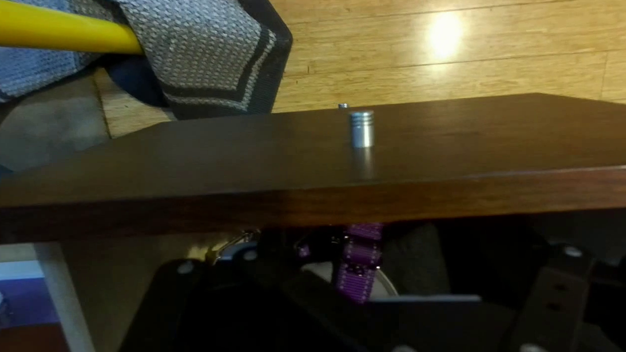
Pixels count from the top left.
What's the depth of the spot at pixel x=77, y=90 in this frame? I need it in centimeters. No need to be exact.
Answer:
111 cm
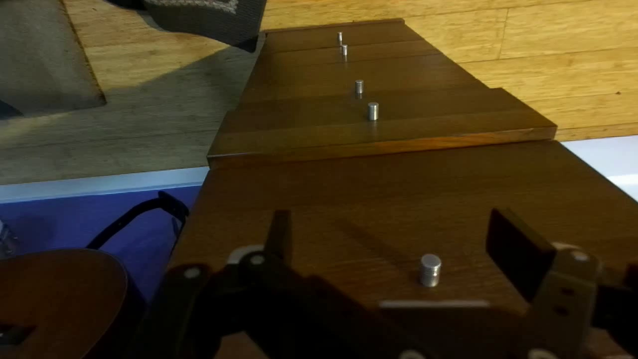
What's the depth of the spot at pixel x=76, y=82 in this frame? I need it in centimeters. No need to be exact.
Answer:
109 cm
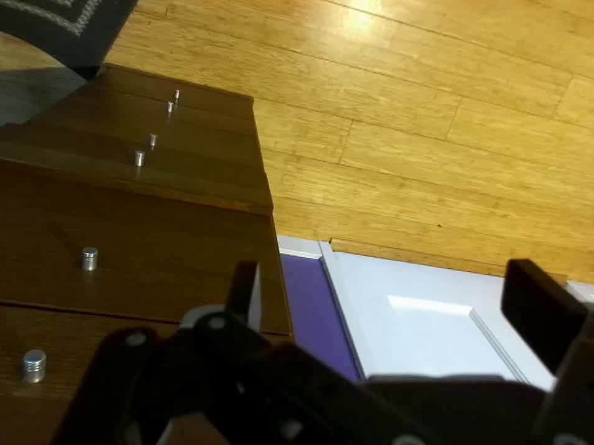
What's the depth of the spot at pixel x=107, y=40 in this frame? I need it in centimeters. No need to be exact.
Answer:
118 cm
